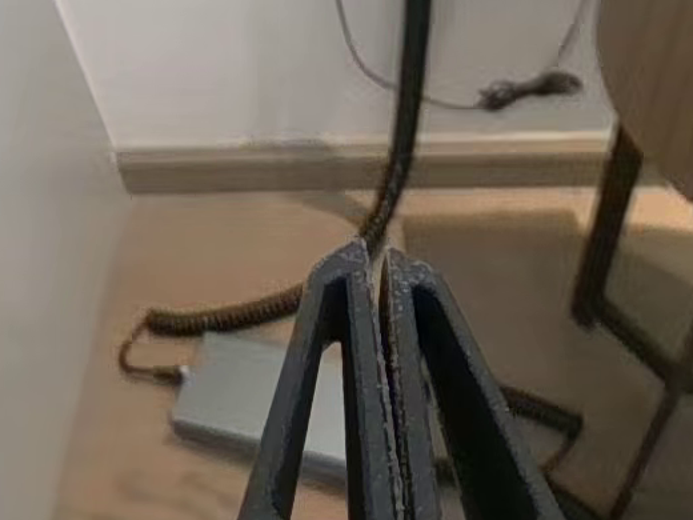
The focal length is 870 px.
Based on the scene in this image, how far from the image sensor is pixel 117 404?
3.167 ft

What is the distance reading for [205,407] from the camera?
890mm

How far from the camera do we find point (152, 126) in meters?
0.983

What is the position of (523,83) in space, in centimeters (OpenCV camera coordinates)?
(18.8, -19.0, 96.1)

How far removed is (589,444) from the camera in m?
0.905

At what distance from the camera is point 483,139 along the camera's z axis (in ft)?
3.388

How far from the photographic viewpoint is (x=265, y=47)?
0.889 metres

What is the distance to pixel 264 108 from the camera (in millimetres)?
960

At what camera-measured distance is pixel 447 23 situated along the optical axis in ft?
2.956

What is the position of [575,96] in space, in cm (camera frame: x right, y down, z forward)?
(24.8, -17.8, 98.0)

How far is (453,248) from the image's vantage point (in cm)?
108.8

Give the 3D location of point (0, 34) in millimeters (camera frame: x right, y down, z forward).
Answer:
(-300, -195, 748)
